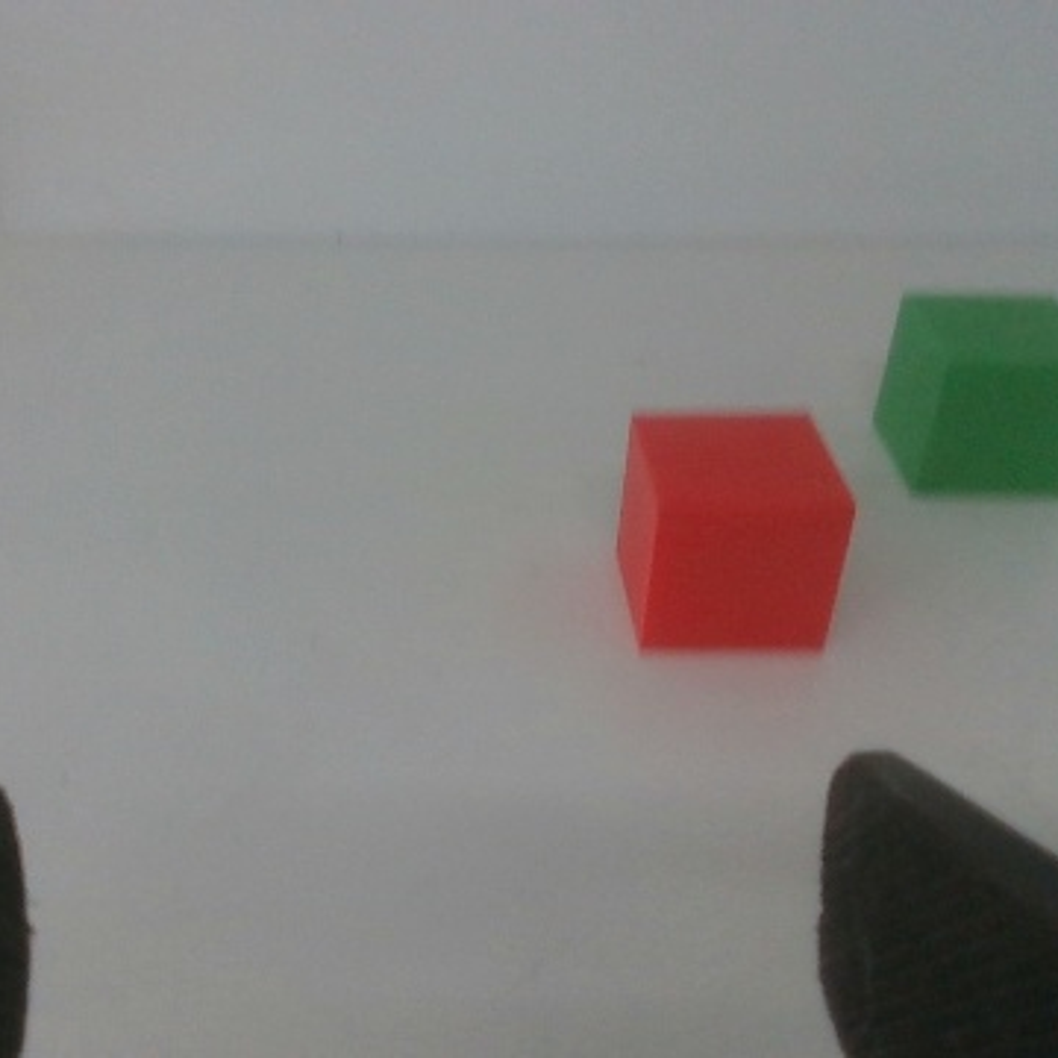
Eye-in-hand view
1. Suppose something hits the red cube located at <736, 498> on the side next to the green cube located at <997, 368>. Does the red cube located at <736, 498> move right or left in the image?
left
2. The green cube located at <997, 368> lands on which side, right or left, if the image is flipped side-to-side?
left
